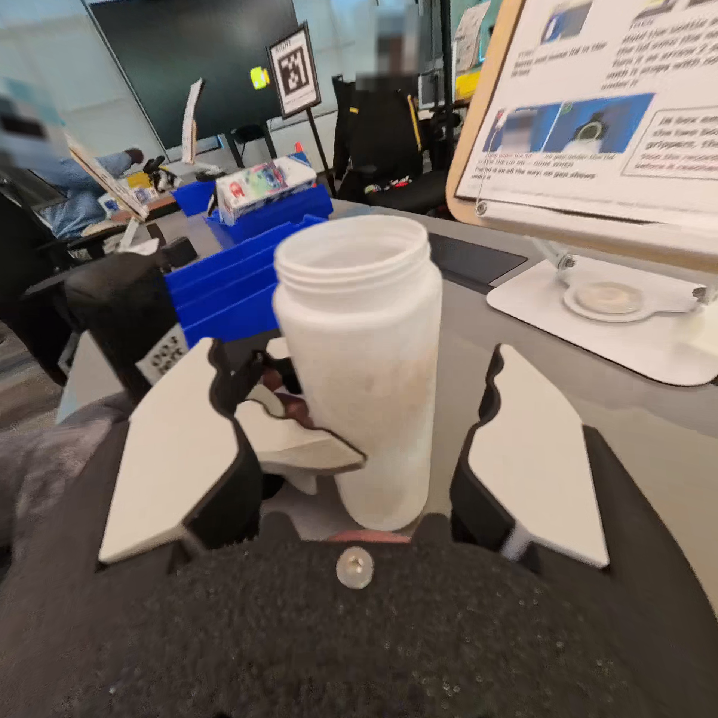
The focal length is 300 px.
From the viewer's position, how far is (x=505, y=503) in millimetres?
63

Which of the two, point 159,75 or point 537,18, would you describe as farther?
point 159,75

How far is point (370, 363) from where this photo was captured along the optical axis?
11.8 centimetres

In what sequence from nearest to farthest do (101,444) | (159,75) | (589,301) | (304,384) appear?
(101,444)
(304,384)
(589,301)
(159,75)

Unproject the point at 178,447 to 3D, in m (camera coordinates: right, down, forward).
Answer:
(-0.044, 0.021, 0.073)

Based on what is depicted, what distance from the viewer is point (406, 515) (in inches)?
8.17

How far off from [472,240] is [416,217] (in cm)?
20.6

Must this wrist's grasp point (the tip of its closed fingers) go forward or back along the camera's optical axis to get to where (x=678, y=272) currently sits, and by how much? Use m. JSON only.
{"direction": "forward", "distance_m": 0.222}

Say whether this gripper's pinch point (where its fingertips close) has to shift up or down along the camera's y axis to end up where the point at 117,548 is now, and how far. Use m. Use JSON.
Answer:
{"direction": "down", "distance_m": 0.045}

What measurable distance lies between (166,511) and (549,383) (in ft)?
0.35

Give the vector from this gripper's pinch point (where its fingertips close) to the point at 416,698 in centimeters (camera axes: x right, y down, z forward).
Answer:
(0.8, 5.3, -10.6)

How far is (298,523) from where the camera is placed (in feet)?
0.80

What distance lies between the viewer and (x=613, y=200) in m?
0.23

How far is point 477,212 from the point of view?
0.30 metres

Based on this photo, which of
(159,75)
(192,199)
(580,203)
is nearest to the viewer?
(580,203)

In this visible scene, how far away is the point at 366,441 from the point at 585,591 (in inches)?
4.10

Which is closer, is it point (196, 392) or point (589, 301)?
point (196, 392)

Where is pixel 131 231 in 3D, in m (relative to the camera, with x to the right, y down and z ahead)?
(-0.777, -0.436, 1.029)

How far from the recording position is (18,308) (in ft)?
2.89

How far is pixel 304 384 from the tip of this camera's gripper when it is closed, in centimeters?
3.4

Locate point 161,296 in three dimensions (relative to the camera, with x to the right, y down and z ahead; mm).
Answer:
(-118, -38, 181)

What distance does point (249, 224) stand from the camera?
28.13 inches

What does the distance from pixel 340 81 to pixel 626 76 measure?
1.83 metres

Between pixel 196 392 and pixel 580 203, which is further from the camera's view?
pixel 580 203

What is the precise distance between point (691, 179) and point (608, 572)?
273 mm

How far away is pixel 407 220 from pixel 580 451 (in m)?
0.10

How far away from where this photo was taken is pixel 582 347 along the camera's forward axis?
1.011ft
